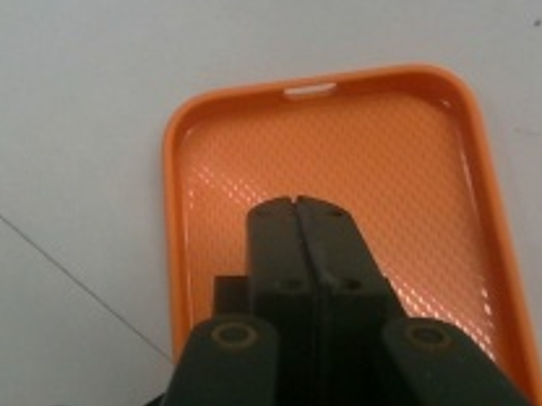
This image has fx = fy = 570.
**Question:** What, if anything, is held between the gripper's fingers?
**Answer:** Nothing; the fingers are closed together.

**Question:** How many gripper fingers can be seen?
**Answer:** Two

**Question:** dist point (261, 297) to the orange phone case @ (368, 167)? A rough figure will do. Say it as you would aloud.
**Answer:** seven centimetres

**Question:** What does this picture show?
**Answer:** A closed black gripper is seen above an orange, tray-like object with rounded corners and a textured inside, lying on a pale surface.

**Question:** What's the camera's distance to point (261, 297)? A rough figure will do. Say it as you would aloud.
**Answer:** eight centimetres

